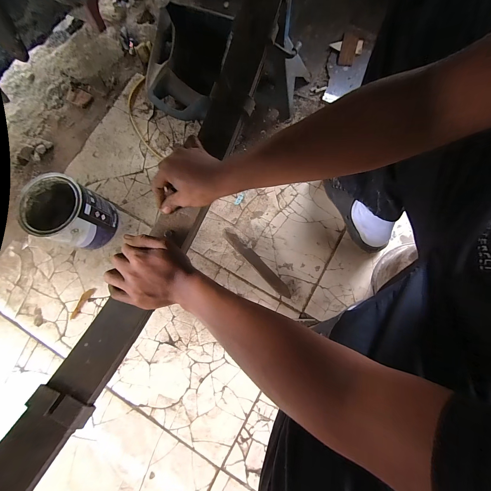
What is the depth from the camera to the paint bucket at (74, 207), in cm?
60.9
